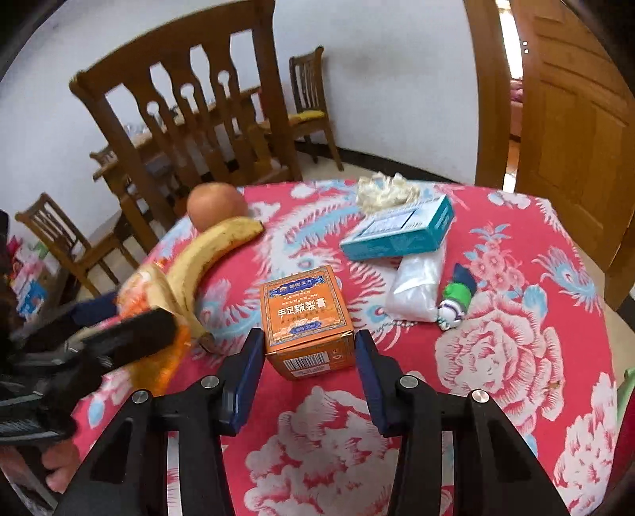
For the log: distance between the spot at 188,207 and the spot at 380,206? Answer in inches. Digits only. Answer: 8.7
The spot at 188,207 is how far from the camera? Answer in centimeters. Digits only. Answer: 26.7
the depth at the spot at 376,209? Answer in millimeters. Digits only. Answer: 216
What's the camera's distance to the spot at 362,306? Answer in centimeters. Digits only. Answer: 18.0
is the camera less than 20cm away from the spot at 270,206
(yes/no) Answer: no
